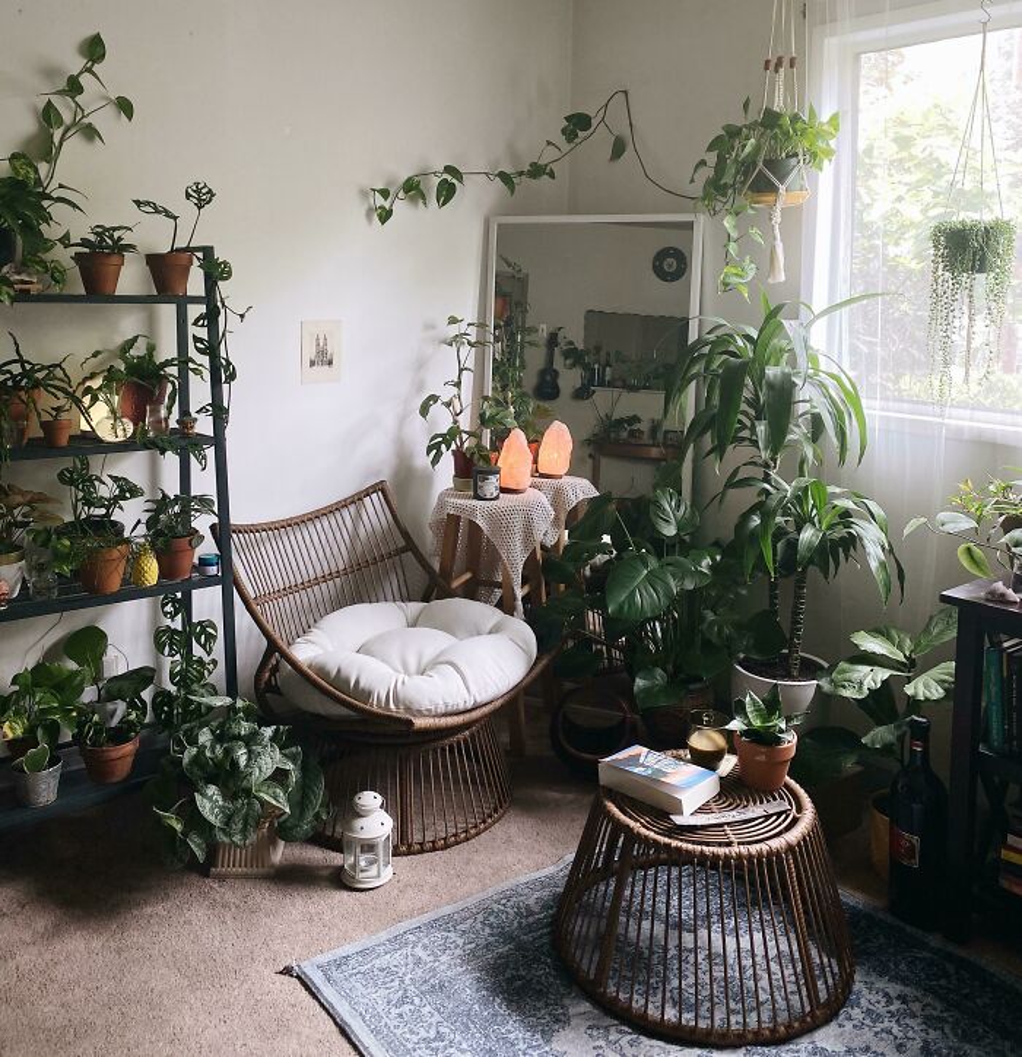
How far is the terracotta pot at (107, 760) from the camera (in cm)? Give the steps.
Opposite edges: (81, 754), (140, 741)
Real span: about 14.9 cm
Span in pixels = sqrt((140 - 81)^2 + (754 - 741)^2) = 60 px
Focal length: about 1130 px
Depth = focal length * real span / span in pixels = 1130 * 14.9 / 60 = 280.6 cm
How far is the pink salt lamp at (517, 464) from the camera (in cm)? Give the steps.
Opposite edges: (516, 427), (515, 493)
Real span: about 19.9 cm
Span in pixels = sqrt((516 - 515)^2 + (493 - 427)^2) = 66 px
Depth = focal length * real span / span in pixels = 1130 * 19.9 / 66 = 340.7 cm
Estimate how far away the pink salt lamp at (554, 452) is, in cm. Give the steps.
Opposite edges: (559, 420), (550, 477)
Real span: about 18.4 cm
Span in pixels = sqrt((559 - 550)^2 + (477 - 420)^2) = 58 px
Depth = focal length * real span / span in pixels = 1130 * 18.4 / 58 = 358.5 cm
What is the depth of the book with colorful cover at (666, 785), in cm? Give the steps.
Opposite edges: (601, 760), (711, 799)
Real span: about 24.0 cm
Span in pixels = sqrt((711 - 601)^2 + (799 - 760)^2) = 117 px
Depth = focal length * real span / span in pixels = 1130 * 24.0 / 117 = 231.8 cm
